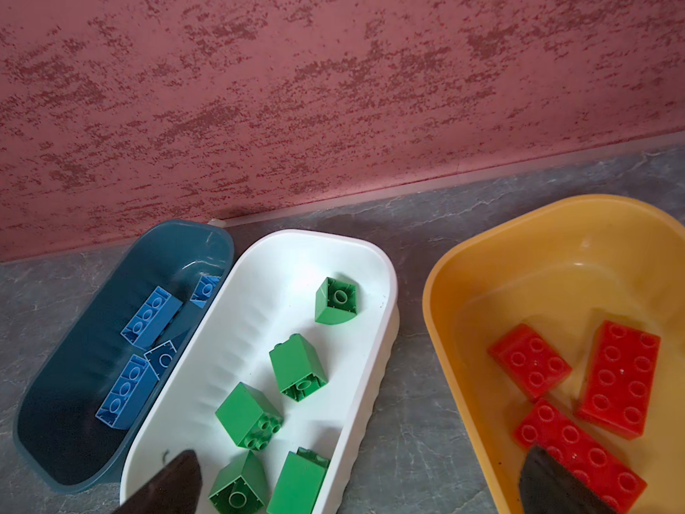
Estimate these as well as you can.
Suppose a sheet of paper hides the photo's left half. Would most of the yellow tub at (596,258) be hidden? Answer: no
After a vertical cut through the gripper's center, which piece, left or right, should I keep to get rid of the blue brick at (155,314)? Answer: right
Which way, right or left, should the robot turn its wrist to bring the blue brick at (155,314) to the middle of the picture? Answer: left
